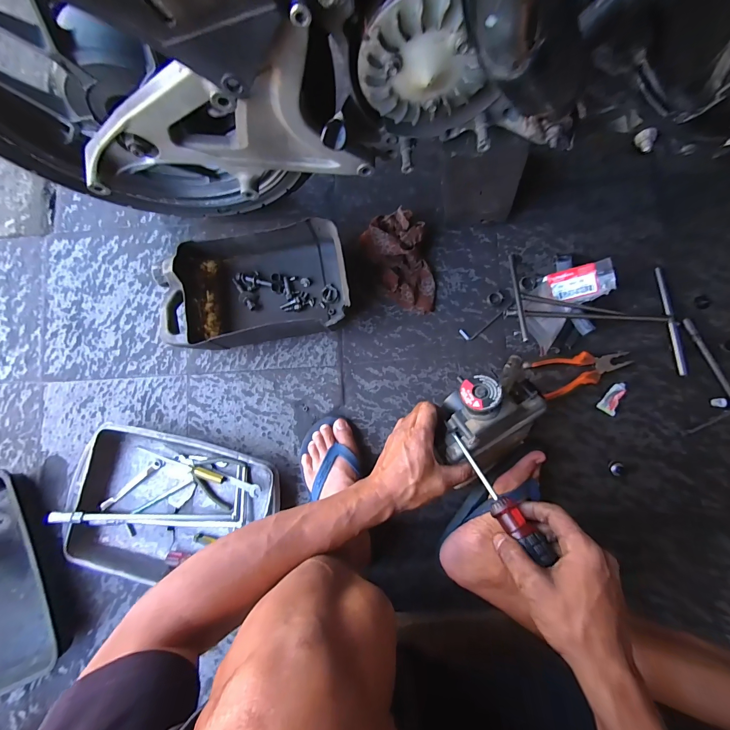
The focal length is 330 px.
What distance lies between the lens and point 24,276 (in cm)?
67.1

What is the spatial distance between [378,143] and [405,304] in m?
0.266

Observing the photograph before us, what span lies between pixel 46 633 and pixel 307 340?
653 millimetres

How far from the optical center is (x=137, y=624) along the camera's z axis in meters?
0.282

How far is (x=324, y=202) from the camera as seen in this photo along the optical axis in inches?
25.66

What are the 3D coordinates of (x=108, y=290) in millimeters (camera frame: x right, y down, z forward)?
(-502, -147, 656)

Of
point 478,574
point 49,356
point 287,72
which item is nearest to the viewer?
point 287,72

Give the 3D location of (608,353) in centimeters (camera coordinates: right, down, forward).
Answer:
(42.5, -2.0, 58.5)

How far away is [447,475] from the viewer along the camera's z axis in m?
0.388

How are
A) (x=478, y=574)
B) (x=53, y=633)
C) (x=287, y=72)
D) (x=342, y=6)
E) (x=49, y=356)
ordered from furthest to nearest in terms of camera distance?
(x=49, y=356)
(x=53, y=633)
(x=478, y=574)
(x=287, y=72)
(x=342, y=6)

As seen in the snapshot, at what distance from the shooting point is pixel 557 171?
0.622 m

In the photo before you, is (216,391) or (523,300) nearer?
(523,300)

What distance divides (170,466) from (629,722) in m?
0.670

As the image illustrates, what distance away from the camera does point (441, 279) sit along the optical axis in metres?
0.621

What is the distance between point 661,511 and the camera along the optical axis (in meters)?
0.555

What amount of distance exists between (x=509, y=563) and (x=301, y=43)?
1.602 ft

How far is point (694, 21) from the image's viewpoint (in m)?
0.353

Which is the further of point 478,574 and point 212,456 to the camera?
point 212,456

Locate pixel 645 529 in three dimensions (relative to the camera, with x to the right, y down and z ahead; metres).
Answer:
(0.465, 0.274, 0.556)

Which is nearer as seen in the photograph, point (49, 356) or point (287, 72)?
point (287, 72)

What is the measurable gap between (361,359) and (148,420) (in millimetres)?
420

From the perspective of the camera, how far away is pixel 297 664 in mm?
174

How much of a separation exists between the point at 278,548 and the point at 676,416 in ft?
2.192
